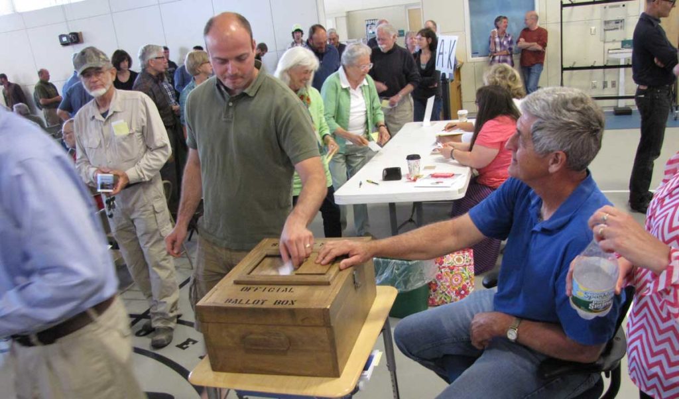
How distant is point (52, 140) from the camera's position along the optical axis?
3.95 ft

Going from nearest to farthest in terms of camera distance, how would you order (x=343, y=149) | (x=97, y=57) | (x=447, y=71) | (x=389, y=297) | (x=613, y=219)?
(x=613, y=219)
(x=389, y=297)
(x=97, y=57)
(x=343, y=149)
(x=447, y=71)

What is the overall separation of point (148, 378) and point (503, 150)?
8.26ft

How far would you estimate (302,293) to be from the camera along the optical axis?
1392mm

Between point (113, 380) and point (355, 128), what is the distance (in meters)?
3.13

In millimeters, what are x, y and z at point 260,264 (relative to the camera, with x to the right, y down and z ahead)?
(-258, 210, 1647)

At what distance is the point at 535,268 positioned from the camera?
1.57m

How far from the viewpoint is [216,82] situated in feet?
6.56

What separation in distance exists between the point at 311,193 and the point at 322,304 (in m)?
0.59

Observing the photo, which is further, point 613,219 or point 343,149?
point 343,149

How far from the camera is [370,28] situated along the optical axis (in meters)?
12.8

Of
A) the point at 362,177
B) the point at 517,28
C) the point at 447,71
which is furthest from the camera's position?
the point at 517,28

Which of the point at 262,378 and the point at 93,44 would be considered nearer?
the point at 262,378

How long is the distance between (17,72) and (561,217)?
39.4ft

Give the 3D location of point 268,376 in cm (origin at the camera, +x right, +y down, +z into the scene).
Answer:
(-20, 50, 143)

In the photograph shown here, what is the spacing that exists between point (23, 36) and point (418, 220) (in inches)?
405

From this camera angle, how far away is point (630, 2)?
780 centimetres

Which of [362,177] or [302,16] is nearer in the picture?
[362,177]

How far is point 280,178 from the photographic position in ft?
6.54

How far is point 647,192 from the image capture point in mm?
4117

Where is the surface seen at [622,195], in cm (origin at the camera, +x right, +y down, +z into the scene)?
(252, -3, 450)

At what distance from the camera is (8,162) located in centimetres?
107

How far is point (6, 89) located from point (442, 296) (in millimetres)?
10828
